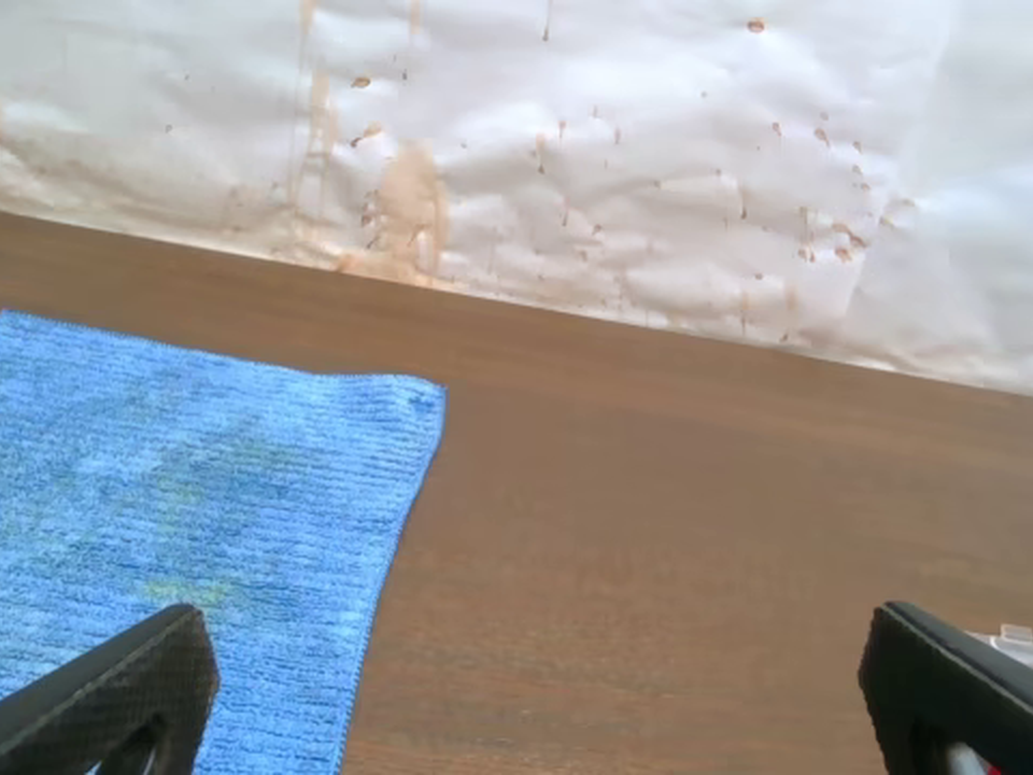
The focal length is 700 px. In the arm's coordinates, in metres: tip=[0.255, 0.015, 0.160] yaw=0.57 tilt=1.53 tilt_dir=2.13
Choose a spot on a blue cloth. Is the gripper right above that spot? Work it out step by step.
Blue cloth: pixel (102, 474)
Spot straight below the gripper: below the picture
Error right in the picture ≈ -0.196 m
Error up in the picture ≈ 0.204 m
Picture right, in the arm's axes = (cos(yaw), sin(yaw)) = (cos(0.57), sin(0.57)) = (0.842, 0.540)
Picture up, in the arm's axes = (-sin(yaw), cos(yaw)) = (-0.540, 0.842)
Move = error right × picture right + error up × picture up = -0.196 × (0.842, 0.540) + 0.204 × (-0.540, 0.842) = (-0.275, 0.066) m
Goal = tip + move = (0.255, 0.015) + (-0.275, 0.066) = (-0.020, 0.081) m
Distance to move = √((-0.275)² + 0.066²) = 0.283 m
Lined up (within 0.02 m)? 0.283 ≥ 0.02, so no
